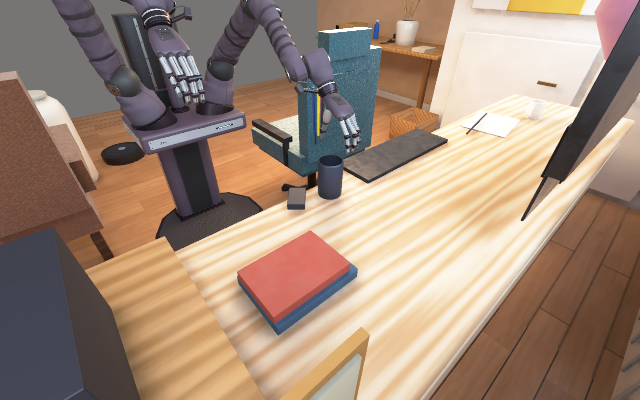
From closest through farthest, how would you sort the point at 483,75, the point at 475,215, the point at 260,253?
the point at 260,253
the point at 475,215
the point at 483,75

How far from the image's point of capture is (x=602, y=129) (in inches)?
27.68

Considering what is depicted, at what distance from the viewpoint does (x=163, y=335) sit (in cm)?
54.4

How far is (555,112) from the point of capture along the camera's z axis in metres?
1.792

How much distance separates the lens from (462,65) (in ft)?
9.104

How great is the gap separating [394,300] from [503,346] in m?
1.069

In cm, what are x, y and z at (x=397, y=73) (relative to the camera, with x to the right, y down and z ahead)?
(110.5, -180.4, 416.9)

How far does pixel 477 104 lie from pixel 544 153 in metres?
1.685

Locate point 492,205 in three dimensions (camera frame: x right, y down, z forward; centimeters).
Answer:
(60.5, 1.9, 102.6)

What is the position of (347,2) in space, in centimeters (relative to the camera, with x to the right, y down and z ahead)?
(40.9, -293.9, 435.0)

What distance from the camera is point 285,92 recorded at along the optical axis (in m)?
4.617

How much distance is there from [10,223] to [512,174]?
2.171 m

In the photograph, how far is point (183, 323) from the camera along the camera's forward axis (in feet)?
1.849

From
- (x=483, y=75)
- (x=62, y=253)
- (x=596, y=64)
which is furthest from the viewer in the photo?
(x=483, y=75)

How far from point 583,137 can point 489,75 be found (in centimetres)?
245.8

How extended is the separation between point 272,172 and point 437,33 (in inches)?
107.08

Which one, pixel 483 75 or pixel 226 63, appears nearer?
pixel 226 63

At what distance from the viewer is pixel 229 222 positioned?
1704 mm

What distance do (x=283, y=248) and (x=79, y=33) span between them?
3.035 feet

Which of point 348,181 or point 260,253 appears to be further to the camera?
point 348,181

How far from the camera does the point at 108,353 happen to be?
41.0 cm

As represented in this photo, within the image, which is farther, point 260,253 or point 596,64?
point 596,64

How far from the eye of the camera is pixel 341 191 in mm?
1061
